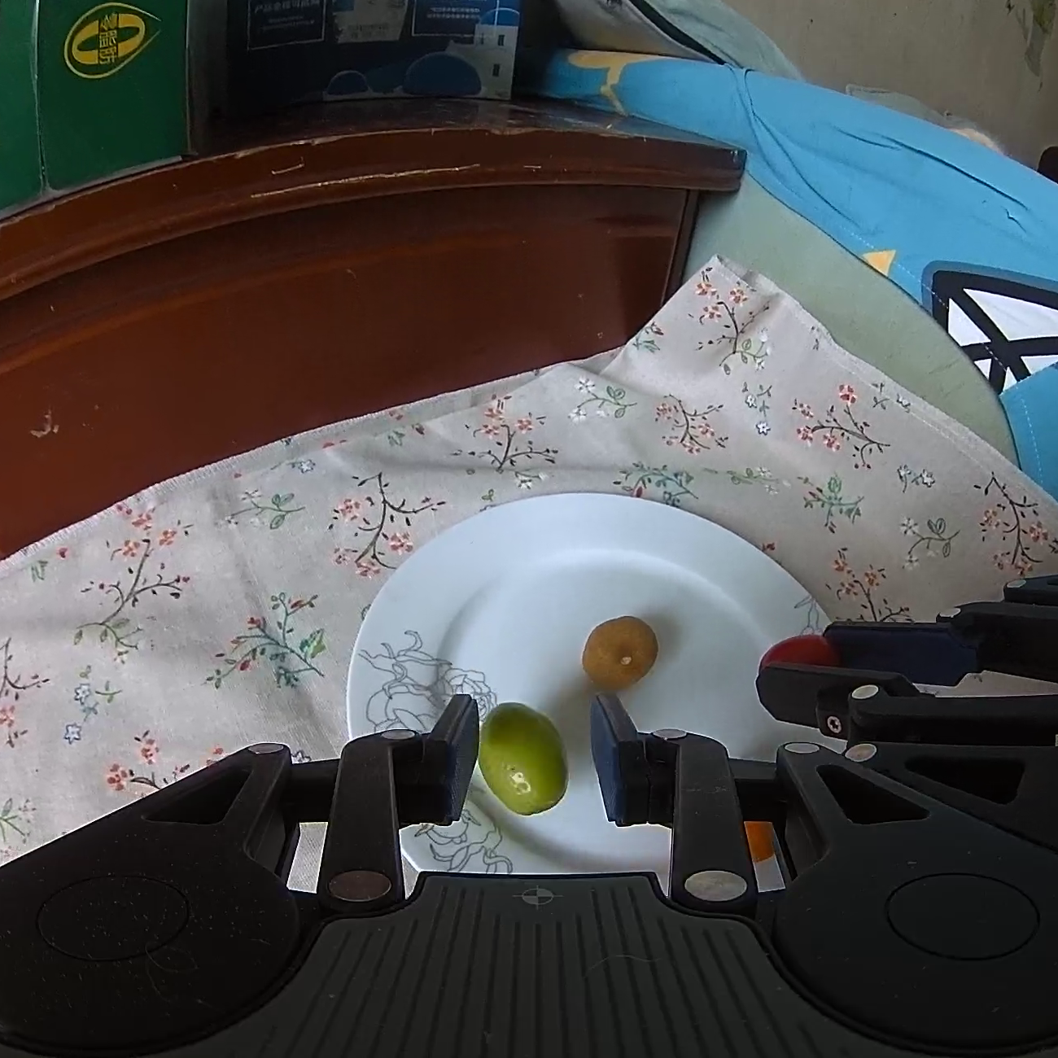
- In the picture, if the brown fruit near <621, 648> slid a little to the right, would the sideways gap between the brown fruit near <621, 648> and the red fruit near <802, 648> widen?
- no
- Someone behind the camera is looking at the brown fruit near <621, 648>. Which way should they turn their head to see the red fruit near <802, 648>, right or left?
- right
